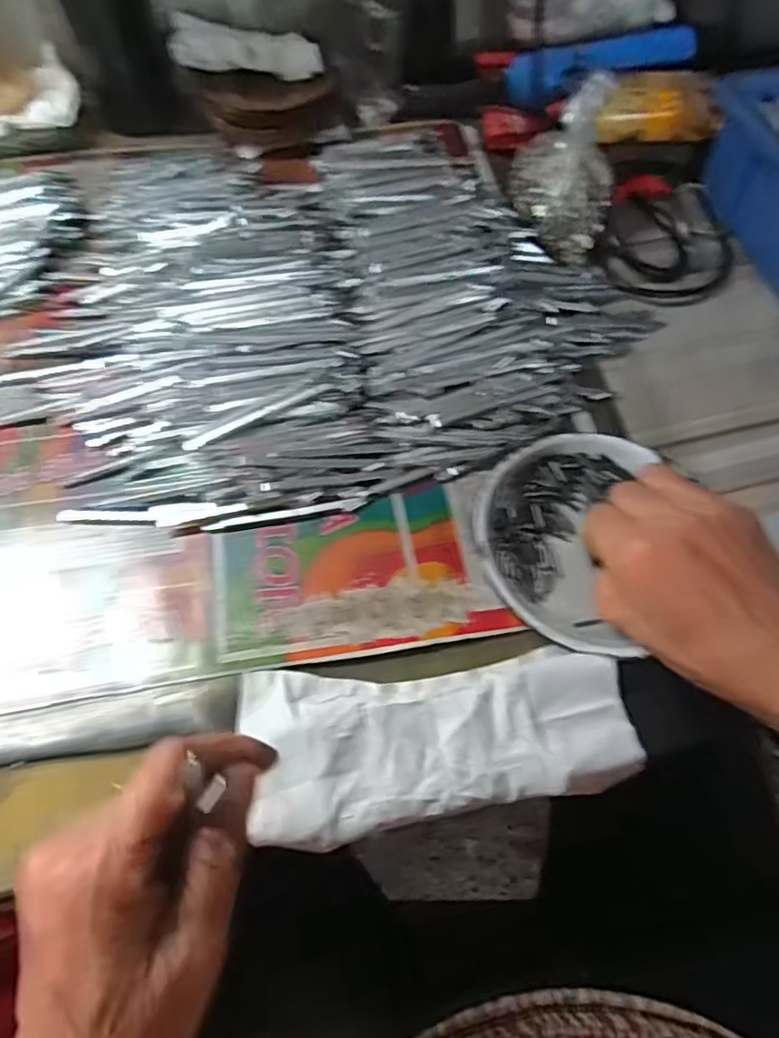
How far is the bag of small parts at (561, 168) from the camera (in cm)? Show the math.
Edge pixels: (587, 76), (582, 264)
True span ≈ 13.8 cm
Span in the image = √((587 - 582)² + (264 - 76)²) = 188 px
Focal length ≈ 610 px
Distance from the camera = focal length × true span / span in the image = 610 × 13.8 / 188 = 44.8 cm
